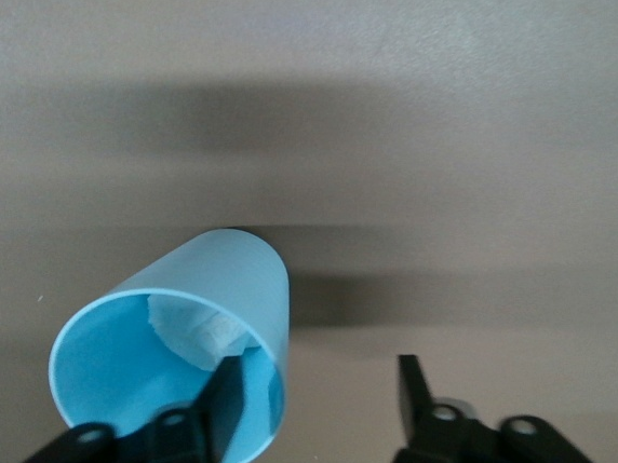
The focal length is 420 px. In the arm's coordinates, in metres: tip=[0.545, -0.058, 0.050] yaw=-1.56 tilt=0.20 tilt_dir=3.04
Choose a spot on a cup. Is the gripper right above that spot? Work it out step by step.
Cup: pixel (232, 272)
Going straight down, the gripper lands at: (328, 299)
Offset right in the image ≈ -0.032 m
Offset up in the image ≈ 0.040 m
Image right, in the arm's axes = (cos(yaw), sin(yaw)) = (cos(-1.56), sin(-1.56)) = (0.011, -1.000)
Image up, in the arm's axes = (-sin(yaw), cos(yaw)) = (1.000, 0.011)
Move = offset right · image right + offset up · image up = -0.032 · (0.011, -1.000) + 0.040 · (1.000, 0.011) = (0.040, 0.032) m
Target = tip + move = (0.545, -0.058) + (0.040, 0.032) = (0.585, -0.026) m
Length of the move = √(0.040² + 0.032²) = 0.051 m
Lined up (within 0.02 m)? 0.051 ≥ 0.02, so no
